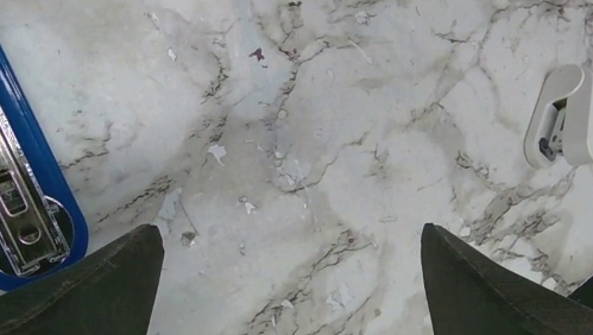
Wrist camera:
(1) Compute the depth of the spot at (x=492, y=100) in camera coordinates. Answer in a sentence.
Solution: The spot at (x=492, y=100) is at a depth of 12.0 in.
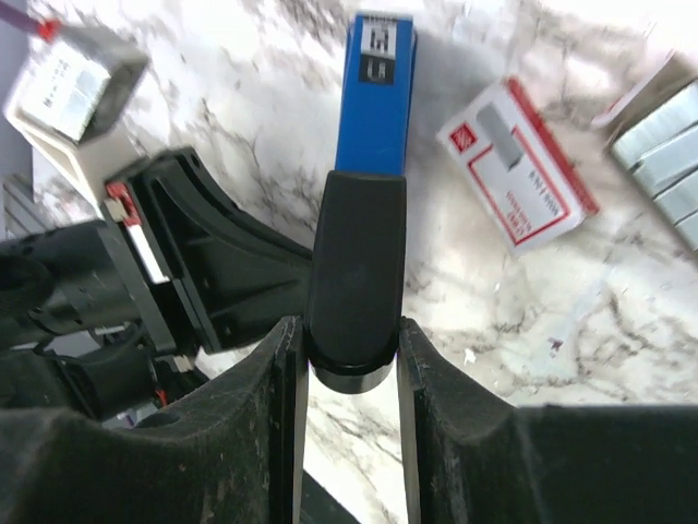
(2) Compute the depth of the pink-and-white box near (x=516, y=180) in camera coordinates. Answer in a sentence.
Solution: The pink-and-white box near (x=516, y=180) is at a depth of 7.8 in.
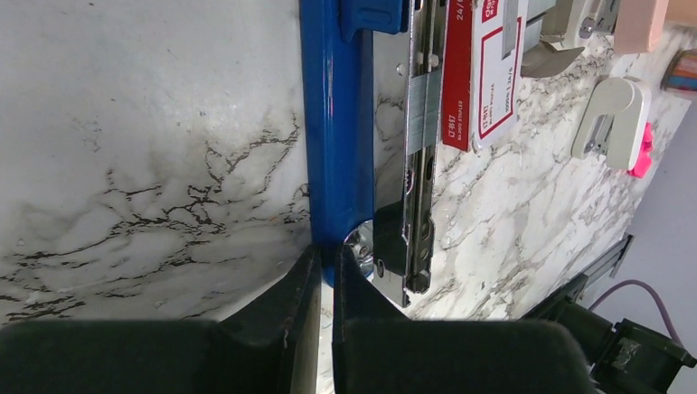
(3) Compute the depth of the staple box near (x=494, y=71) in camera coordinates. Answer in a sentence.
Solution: The staple box near (x=494, y=71) is at a depth of 6.2 in.
